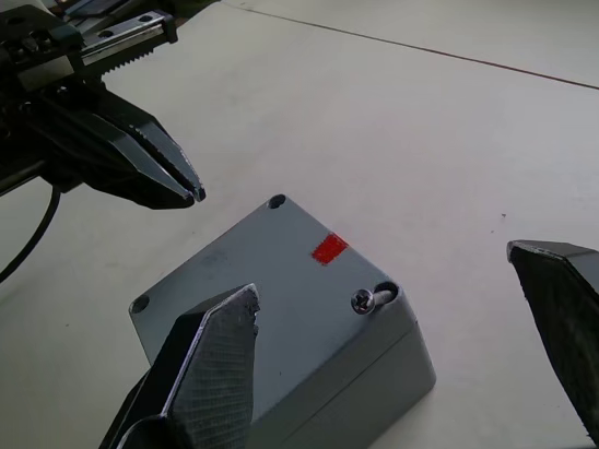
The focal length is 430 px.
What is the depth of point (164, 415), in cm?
6.0
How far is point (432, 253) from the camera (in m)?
0.199
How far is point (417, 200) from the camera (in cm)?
21.9
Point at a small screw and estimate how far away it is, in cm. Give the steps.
Location: (365, 300)
Opposite edges: (351, 302), (388, 302)
Size in the image = 388 - 351 = 37 px
Real size ~ 1.1 cm
Distance from the camera = focal length * real size / size in the image = 430 * 1.1 / 37 = 12.8 cm
